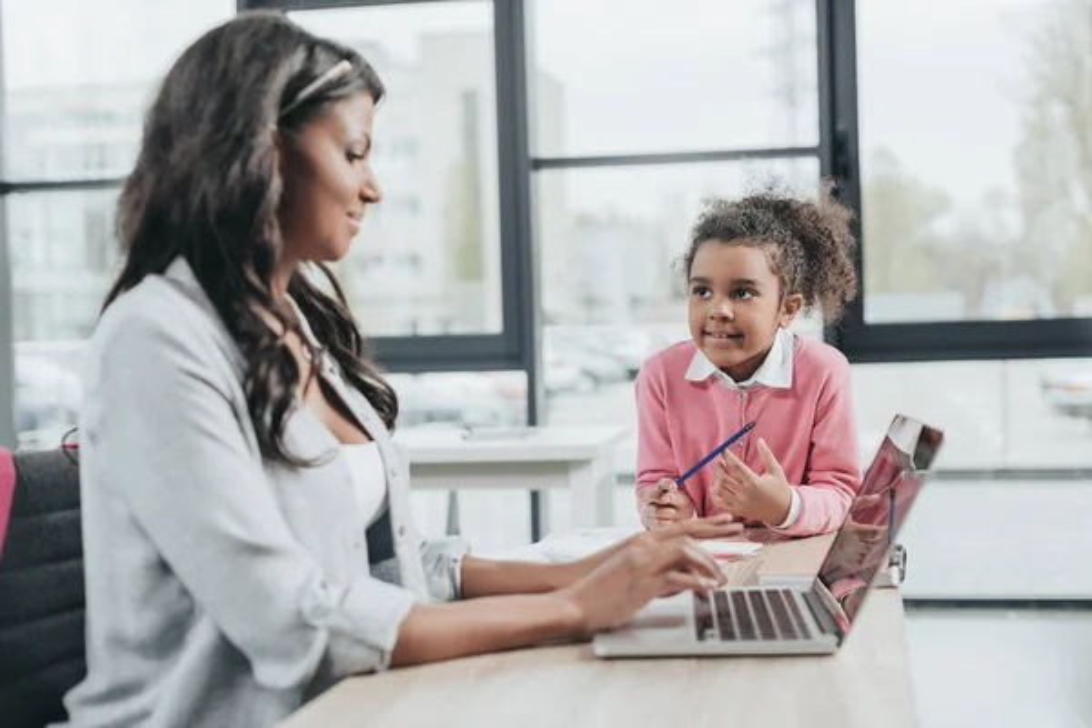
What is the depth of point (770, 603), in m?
1.322
